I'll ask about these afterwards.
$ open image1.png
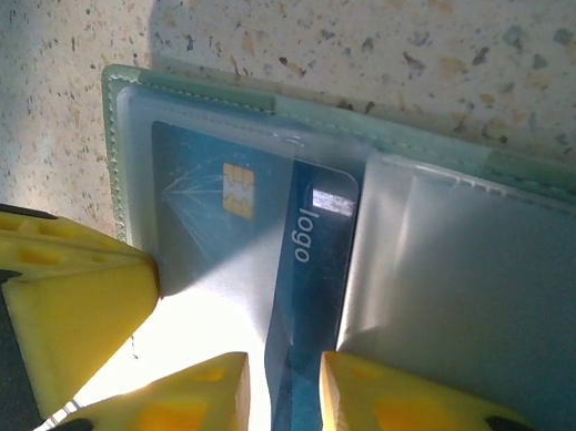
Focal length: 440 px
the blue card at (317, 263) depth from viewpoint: 86 mm.
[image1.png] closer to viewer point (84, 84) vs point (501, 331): Point (501, 331).
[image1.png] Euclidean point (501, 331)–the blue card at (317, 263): 34 mm.
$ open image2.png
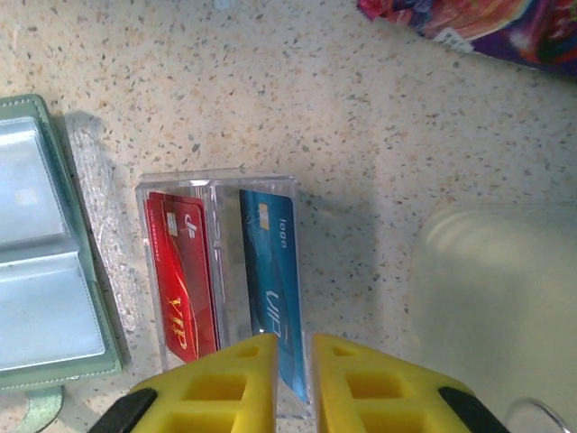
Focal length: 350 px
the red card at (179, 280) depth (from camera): 167 mm.
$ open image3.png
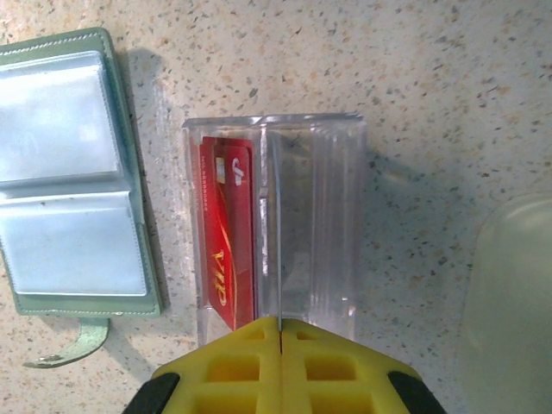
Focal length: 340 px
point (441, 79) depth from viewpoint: 146 mm.
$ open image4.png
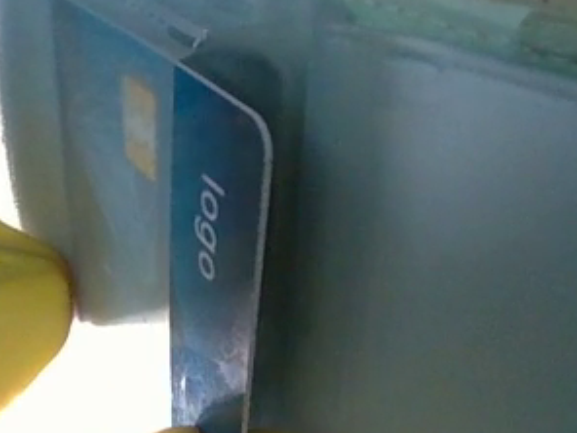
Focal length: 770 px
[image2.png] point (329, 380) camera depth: 66 mm.
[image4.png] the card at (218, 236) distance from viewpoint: 89 mm.
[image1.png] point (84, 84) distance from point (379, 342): 122 mm.
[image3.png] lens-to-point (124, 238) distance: 186 mm.
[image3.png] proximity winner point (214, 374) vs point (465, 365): Point (214, 374).
